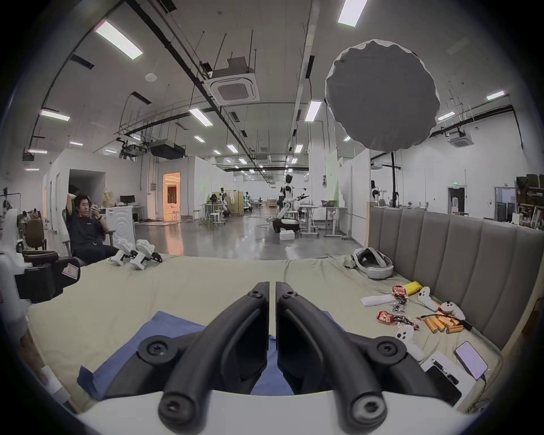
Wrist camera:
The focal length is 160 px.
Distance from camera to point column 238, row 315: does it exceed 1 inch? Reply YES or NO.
YES
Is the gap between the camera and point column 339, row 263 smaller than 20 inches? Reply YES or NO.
NO
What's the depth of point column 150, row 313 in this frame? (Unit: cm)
About 40.9 centimeters.
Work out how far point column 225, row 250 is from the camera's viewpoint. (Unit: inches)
Close to 115.6 inches.
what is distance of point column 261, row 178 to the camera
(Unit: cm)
It's about 749.3 centimeters away.
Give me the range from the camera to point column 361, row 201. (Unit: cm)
Estimated at 273.1 centimeters.
